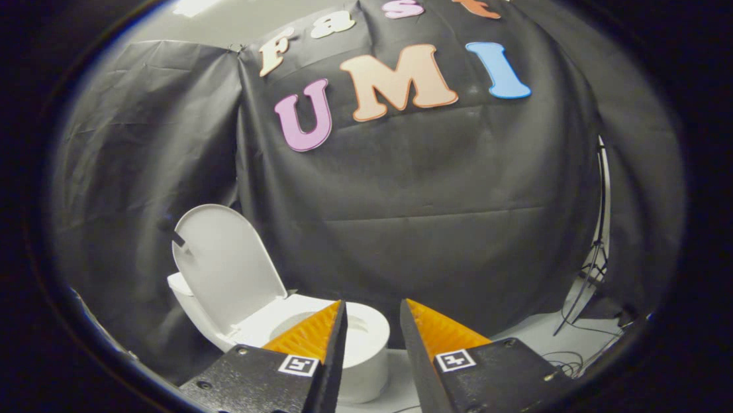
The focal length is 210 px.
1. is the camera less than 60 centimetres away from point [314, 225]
no
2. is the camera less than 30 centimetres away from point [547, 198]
no
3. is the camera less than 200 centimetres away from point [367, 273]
yes
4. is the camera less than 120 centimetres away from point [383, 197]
yes
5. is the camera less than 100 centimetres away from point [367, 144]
yes
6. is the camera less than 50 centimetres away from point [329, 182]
no
